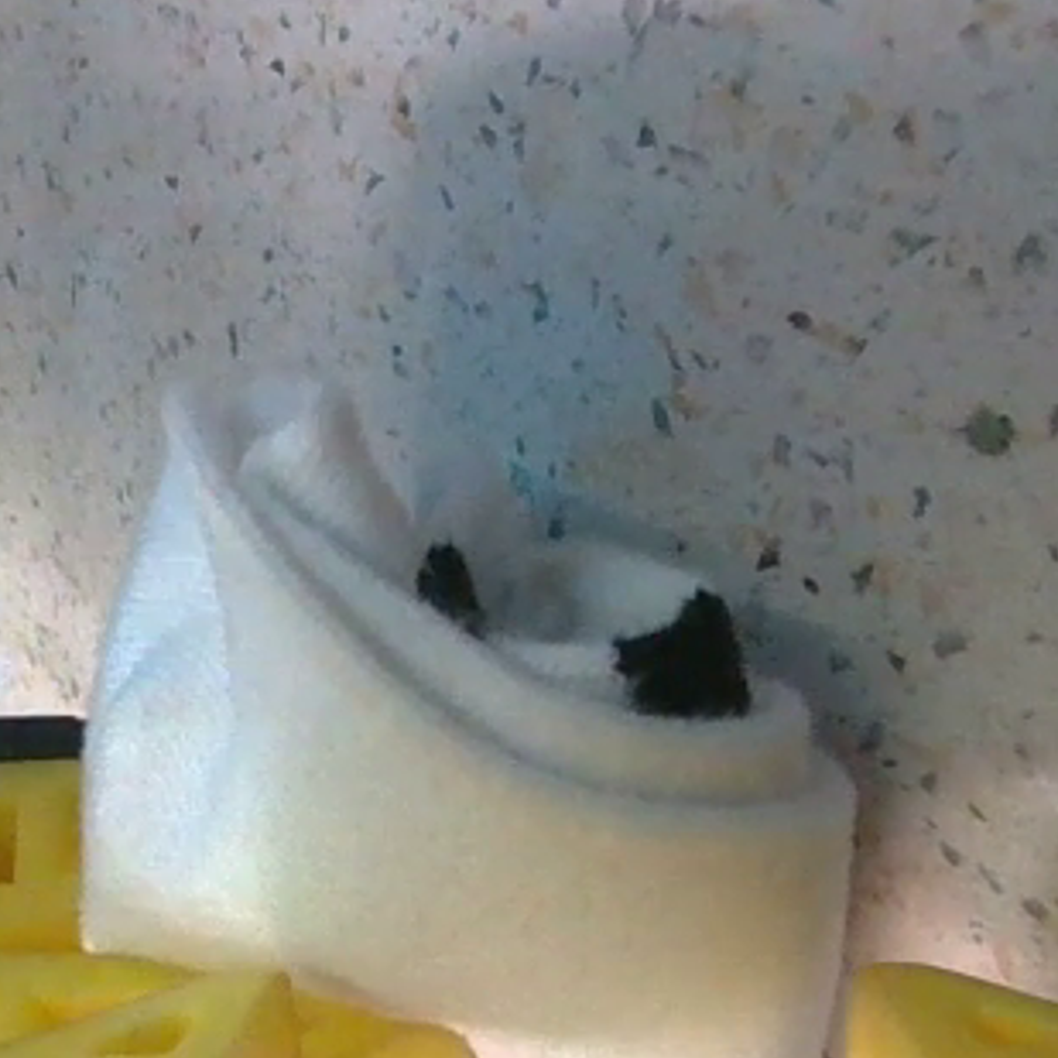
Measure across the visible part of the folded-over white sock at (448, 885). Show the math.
Actual size ≈ 5.7 cm
Opposite edges: (88, 814), (837, 963)
Apparent size = √((837 - 88)² + (963 - 814)²) = 764 px
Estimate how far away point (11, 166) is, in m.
0.208
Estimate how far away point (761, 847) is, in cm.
8.7
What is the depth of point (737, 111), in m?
0.100
